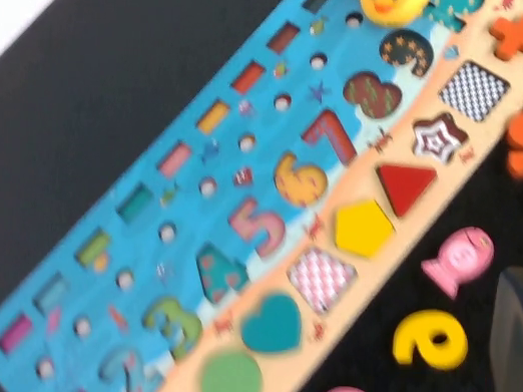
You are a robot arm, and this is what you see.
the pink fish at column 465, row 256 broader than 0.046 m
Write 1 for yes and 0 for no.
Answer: 0
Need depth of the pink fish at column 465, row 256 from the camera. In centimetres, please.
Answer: 34.7 cm
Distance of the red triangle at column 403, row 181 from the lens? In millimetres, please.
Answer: 372 mm
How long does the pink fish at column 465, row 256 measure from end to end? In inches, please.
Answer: 1.6 in
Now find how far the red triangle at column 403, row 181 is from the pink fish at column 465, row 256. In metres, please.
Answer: 0.057 m
